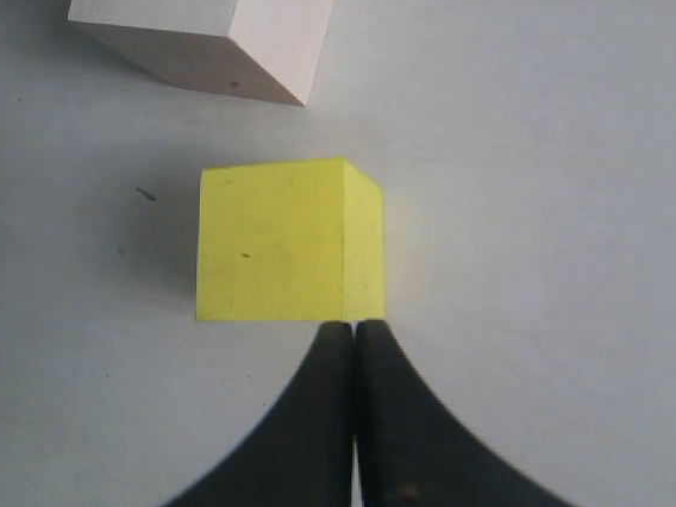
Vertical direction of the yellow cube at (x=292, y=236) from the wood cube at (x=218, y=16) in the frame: down
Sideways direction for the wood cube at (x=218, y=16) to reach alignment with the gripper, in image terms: right.
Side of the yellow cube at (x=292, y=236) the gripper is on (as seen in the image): right
